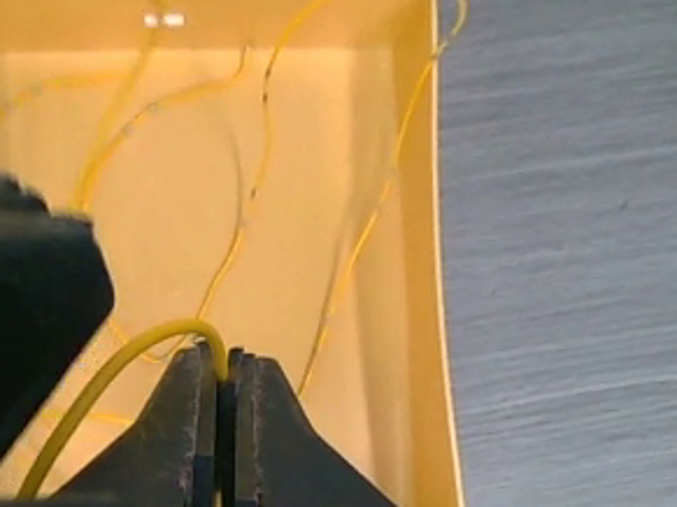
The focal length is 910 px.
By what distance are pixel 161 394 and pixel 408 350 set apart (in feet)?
0.797

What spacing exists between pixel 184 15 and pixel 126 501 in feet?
0.861

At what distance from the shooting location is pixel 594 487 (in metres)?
0.361

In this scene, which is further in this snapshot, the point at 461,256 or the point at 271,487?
the point at 461,256

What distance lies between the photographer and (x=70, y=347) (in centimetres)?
9.8

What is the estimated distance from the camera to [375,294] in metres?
0.356

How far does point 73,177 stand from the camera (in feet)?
1.126

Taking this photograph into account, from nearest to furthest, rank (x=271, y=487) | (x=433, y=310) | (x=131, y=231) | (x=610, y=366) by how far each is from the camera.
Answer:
1. (x=271, y=487)
2. (x=433, y=310)
3. (x=131, y=231)
4. (x=610, y=366)

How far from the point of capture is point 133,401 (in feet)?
1.099

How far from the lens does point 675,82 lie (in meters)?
0.389

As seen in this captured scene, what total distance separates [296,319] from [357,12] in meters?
0.116

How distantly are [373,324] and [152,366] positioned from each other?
86 millimetres

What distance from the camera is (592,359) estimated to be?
0.368 metres

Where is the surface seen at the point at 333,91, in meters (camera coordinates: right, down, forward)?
(-0.002, -0.064, 0.364)

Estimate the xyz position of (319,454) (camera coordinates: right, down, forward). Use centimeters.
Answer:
(-0.2, 2.2, 9.8)

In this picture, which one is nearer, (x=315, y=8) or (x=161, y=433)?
(x=161, y=433)

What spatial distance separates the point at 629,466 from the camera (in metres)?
0.364

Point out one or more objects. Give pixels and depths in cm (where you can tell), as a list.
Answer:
- thin yellow strand [112,361]
- orange tray [415,340]: 34.2 cm
